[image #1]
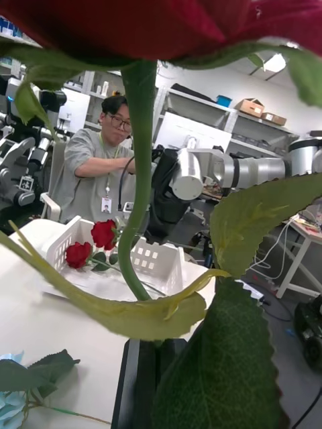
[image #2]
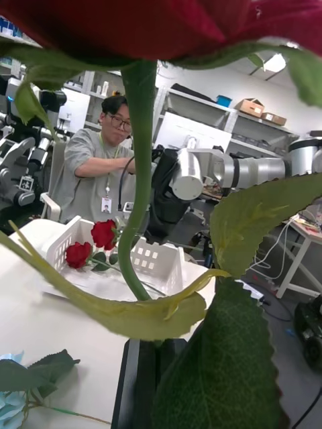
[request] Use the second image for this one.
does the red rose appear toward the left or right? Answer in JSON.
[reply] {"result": "left"}
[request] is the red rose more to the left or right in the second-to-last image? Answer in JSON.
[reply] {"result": "left"}
